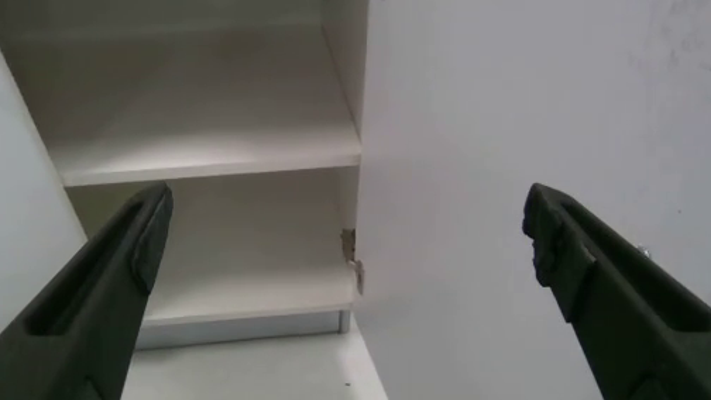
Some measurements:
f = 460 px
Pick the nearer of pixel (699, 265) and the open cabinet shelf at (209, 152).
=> pixel (699, 265)
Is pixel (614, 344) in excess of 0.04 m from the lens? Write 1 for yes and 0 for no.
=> 1
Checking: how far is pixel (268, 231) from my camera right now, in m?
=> 0.84 m
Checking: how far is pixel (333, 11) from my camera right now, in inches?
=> 29 in
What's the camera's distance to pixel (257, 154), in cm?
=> 56 cm
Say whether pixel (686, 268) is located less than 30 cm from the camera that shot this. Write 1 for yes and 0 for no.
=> 1
